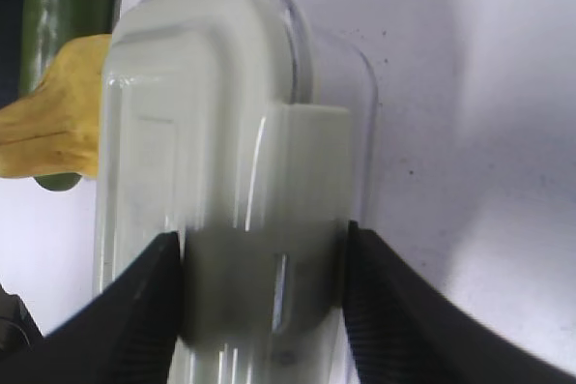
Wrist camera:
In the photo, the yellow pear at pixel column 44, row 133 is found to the left of the gripper.
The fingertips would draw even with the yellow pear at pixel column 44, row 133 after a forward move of 82 millimeters.
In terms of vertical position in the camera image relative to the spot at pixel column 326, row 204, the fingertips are further down.
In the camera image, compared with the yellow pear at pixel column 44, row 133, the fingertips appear lower.
